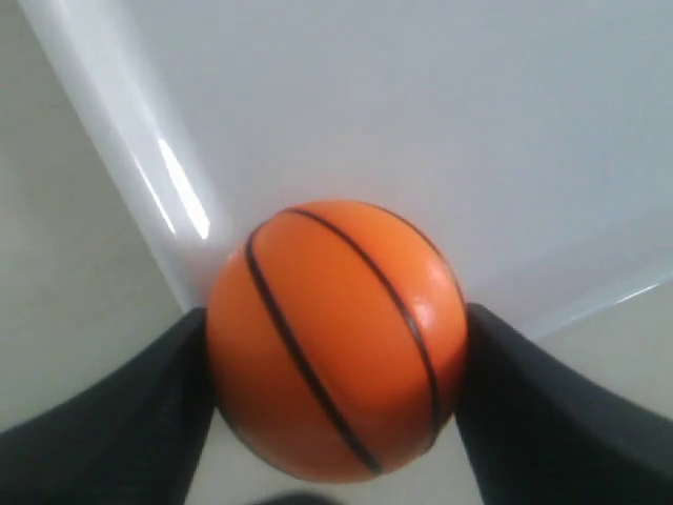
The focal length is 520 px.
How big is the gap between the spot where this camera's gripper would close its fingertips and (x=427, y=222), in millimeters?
51

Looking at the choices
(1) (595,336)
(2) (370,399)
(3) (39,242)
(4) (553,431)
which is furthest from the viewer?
(1) (595,336)

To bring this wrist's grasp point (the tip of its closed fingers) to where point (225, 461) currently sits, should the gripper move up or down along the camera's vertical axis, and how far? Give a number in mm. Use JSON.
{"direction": "down", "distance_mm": 37}

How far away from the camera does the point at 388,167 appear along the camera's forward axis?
145 mm

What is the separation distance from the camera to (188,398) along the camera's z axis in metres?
0.097

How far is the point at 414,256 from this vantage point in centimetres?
10.2

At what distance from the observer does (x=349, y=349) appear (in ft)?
0.302

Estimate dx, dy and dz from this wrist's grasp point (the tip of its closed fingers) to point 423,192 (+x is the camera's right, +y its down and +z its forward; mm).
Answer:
(24, -42, 28)

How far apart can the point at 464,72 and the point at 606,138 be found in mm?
47

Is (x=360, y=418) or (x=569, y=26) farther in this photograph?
(x=569, y=26)

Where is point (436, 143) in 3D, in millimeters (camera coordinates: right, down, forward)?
(29, -24, 145)

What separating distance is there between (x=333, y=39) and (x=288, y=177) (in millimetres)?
38

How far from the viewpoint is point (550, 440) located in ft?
0.238

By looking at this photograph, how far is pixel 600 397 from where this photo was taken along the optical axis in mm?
77

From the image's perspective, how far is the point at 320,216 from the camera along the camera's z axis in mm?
105

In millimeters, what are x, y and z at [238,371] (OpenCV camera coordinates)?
(-18, 27, 99)

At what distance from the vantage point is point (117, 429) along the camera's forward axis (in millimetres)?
67

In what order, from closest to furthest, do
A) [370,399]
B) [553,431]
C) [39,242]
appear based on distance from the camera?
[553,431] < [370,399] < [39,242]

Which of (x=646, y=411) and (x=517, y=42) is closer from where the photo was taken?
(x=646, y=411)

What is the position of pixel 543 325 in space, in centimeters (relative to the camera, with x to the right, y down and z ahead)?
(6.4, 3.0, 16.0)

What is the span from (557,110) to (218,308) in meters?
0.109

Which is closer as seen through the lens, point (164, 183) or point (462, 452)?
point (164, 183)

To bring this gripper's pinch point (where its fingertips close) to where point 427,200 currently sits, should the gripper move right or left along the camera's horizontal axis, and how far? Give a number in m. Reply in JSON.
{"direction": "right", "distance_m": 0.025}

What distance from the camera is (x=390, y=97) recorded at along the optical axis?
0.141 metres

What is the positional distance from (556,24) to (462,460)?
0.435 ft

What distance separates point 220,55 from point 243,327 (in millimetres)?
74

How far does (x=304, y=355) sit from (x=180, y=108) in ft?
0.252
